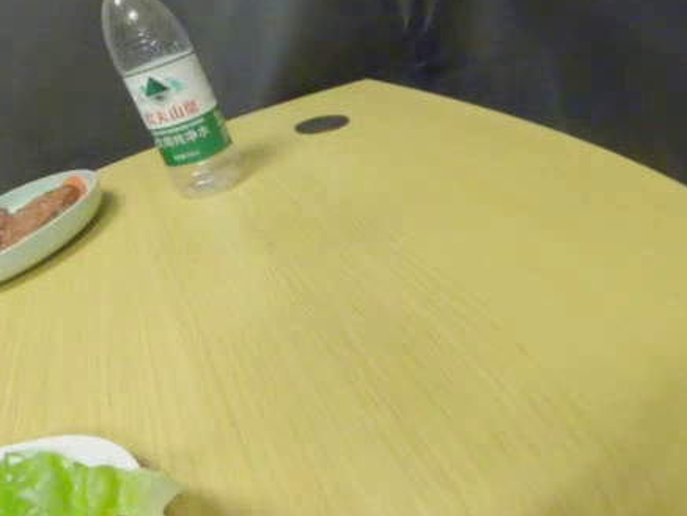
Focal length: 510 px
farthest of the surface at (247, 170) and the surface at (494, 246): the surface at (247, 170)
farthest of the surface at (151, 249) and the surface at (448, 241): the surface at (151, 249)
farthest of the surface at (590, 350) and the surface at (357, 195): the surface at (357, 195)
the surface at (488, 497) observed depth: 154mm
